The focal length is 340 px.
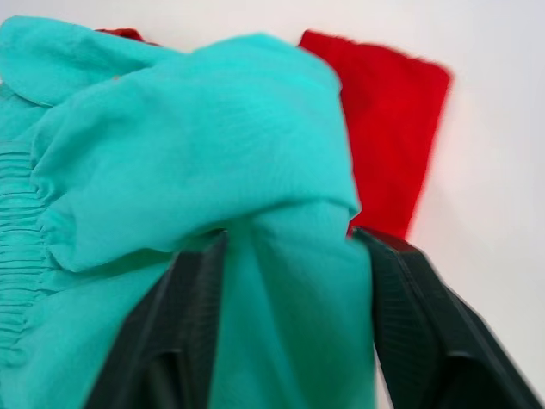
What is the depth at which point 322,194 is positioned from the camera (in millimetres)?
87

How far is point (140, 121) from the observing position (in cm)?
11.5

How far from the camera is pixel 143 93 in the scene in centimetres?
11.4

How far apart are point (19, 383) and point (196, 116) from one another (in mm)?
99

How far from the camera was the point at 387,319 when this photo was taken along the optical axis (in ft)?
0.241

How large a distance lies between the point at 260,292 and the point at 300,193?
1.19 inches

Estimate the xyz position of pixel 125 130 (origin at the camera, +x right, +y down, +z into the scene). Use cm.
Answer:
(-5.2, -2.6, 11.9)

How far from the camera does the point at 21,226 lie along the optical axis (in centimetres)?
13.0

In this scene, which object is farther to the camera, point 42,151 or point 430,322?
point 42,151

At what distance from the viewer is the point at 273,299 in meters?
0.090

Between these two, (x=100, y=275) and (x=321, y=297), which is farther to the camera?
(x=100, y=275)

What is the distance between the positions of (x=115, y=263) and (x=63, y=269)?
0.025 meters

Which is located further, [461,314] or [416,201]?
[416,201]

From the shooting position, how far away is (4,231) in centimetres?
13.0

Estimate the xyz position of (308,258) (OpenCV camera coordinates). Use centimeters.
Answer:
(0.9, 1.3, 8.4)

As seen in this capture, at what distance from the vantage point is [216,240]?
87 millimetres

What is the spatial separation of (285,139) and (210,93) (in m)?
0.029

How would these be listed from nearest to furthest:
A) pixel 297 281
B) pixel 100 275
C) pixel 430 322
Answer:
pixel 430 322 < pixel 297 281 < pixel 100 275

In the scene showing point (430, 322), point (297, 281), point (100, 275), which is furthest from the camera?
point (100, 275)

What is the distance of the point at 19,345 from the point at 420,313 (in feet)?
0.418

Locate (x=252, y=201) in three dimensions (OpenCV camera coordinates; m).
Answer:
(-0.005, -0.001, 0.090)

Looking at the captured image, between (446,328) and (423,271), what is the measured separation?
1.3 cm

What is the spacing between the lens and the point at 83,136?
124 millimetres
